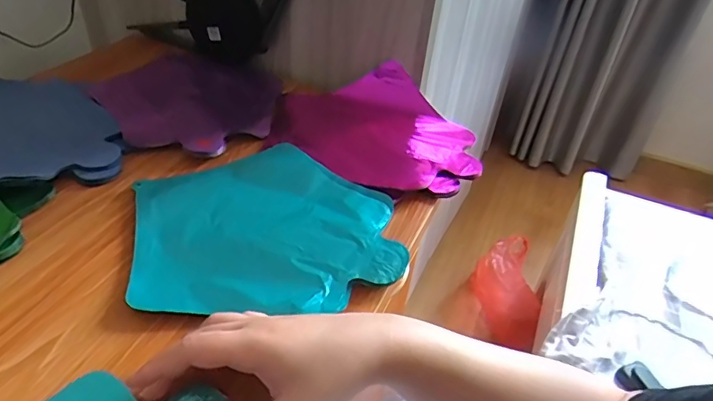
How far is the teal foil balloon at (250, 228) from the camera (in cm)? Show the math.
Edges: (133, 250), (408, 250)
True size ≈ 25.9 cm
Apparent size = 408 − 133 = 275 px
Focal length ≈ 500 px
Distance from the camera = focal length × true size / apparent size = 500 × 25.9 / 275 = 47.1 cm
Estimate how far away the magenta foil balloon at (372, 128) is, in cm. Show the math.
Edges: (282, 95), (482, 173)
True size ≈ 25.7 cm
Apparent size = √((482 − 282)² + (173 − 95)²) = 215 px
Distance from the camera = focal length × true size / apparent size = 500 × 25.7 / 215 = 59.8 cm
